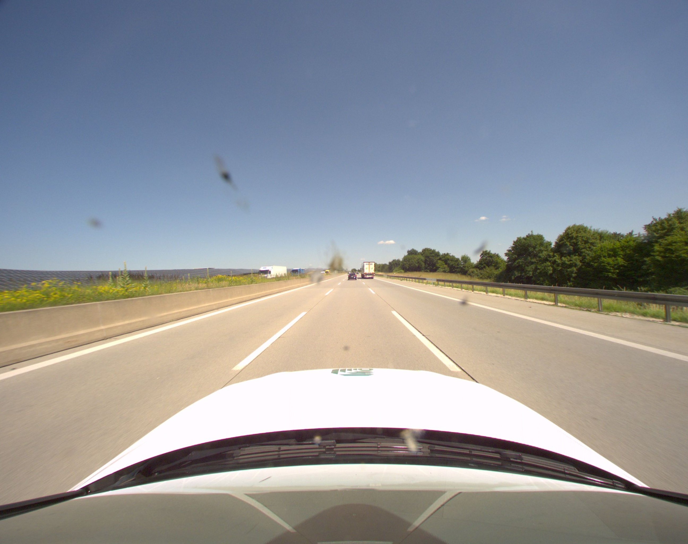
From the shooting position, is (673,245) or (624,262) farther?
(624,262)

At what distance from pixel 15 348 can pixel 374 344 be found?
6670mm

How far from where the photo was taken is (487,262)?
72189mm

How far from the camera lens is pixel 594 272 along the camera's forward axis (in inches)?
1590

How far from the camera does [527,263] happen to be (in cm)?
5227

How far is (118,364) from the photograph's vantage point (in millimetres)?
4502

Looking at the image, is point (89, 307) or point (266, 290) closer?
point (89, 307)

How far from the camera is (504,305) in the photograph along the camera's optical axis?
1129 cm

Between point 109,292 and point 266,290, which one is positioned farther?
point 266,290

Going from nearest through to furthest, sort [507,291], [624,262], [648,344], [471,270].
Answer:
[648,344] < [507,291] < [624,262] < [471,270]

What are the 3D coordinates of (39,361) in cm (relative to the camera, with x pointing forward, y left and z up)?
(479, 575, -167)

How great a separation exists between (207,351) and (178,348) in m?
0.73

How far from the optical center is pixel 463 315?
8.77 meters

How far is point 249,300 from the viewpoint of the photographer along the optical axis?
49.7ft

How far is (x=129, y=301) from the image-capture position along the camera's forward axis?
7.22 m

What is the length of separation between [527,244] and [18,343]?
64.1 m

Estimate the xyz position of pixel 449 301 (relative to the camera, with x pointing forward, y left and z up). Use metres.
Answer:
(13.25, -5.20, -1.56)

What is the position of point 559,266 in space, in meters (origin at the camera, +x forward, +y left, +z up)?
(45.13, -36.94, 0.67)

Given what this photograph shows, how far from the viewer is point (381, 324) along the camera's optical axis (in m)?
7.52

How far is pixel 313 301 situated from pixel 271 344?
869 centimetres

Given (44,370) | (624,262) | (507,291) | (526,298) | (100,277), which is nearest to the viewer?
(44,370)

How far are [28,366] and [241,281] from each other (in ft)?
39.5

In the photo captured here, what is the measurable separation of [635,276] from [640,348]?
4662cm
